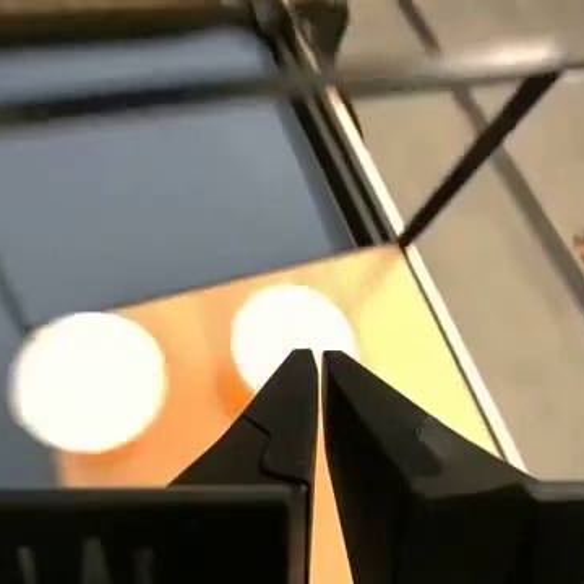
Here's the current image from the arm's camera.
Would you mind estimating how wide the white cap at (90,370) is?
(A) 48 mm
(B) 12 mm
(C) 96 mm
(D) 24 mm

(A)

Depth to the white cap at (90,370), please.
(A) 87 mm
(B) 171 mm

(B)

